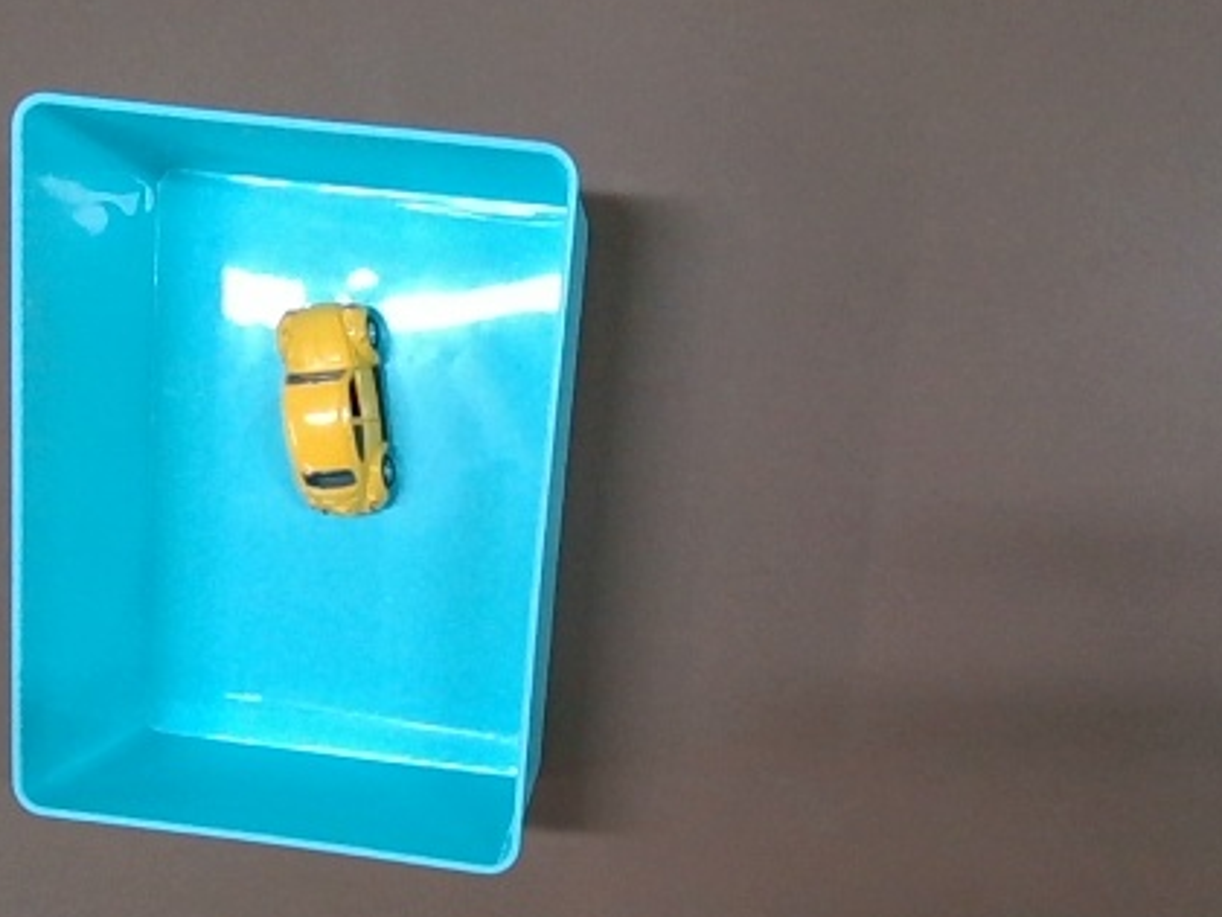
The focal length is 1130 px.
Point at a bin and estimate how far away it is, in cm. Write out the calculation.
Pixel: (551, 473)
Edges: (13, 460), (561, 511)
Size in pixels = sqrt((561 - 13)^2 + (511 - 460)^2) = 550 px
True size: about 24.5 cm
Depth = focal length * true size / size in pixels = 1130 * 24.5 / 550 = 50.3 cm
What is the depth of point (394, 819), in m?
0.556
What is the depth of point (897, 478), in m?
0.577
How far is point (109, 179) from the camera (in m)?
0.531
